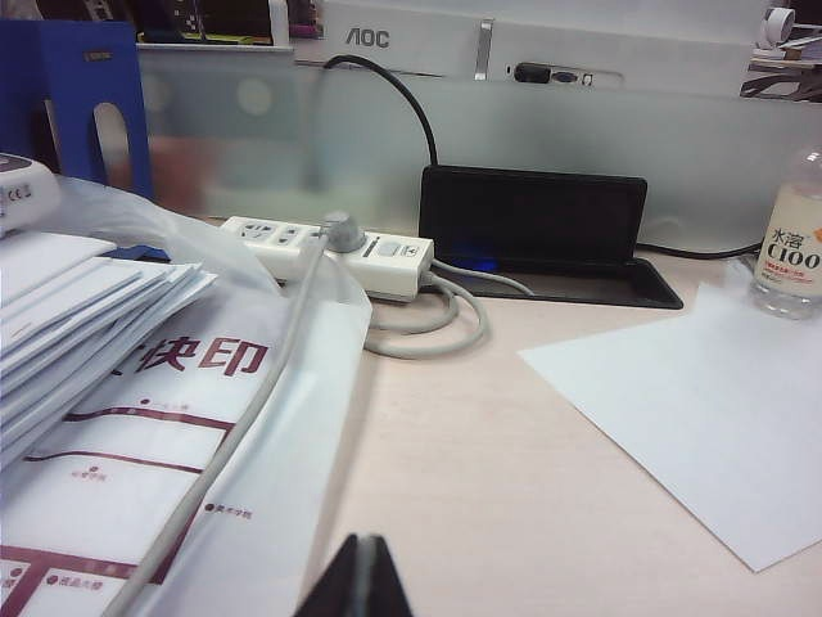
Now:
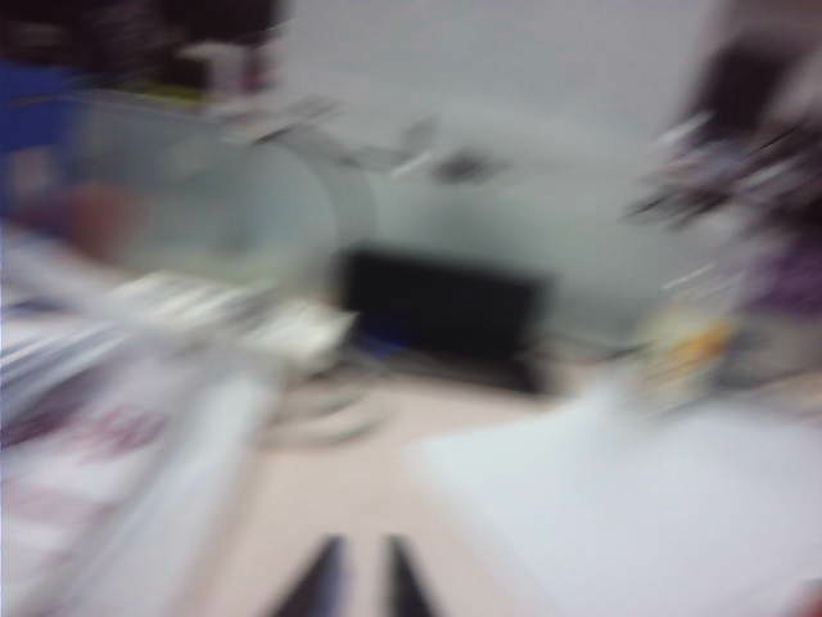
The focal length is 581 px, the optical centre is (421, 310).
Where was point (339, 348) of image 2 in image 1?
[430, 269]
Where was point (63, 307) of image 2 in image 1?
[157, 251]
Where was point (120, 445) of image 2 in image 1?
[228, 371]
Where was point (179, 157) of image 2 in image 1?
[246, 95]
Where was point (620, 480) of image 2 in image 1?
[754, 377]
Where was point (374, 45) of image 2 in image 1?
out of view
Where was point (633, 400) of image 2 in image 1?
[758, 295]
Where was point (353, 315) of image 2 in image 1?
[439, 238]
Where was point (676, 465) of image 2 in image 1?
[816, 358]
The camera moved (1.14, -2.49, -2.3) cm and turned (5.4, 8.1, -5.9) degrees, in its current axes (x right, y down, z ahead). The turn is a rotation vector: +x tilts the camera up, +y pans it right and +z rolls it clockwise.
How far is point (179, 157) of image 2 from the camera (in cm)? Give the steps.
In image 1: (246, 95)
Lens distortion: small
With the camera's turn undone = (246, 95) rotated by (-5.4, -8.1, 5.9) degrees = (181, 125)
Disparity in y = 125 - 157 = -32 px
Pixels from centre = 125 - 310 = -185 px
Depth = (focal length * move down - pixels from centre * move ahead) / disparity = (581 * (-2.49) - (-185) * (-2.3)) / (-32) = (-1446.69 - 425.5) / (-32) = -1872.19 / (-32) = 58.5 cm
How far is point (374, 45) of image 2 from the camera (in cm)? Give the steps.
In image 1: out of view, so can't triangulate
Depth by eye: about 76.1 cm
